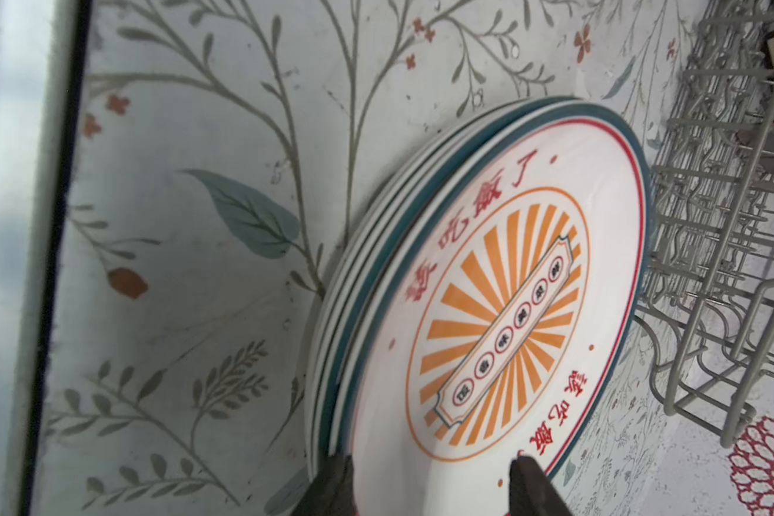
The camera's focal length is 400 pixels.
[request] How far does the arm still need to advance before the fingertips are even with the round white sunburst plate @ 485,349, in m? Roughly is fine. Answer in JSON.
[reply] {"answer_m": 0.06}
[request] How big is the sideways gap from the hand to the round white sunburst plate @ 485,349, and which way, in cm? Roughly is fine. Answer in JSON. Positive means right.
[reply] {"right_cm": 2}
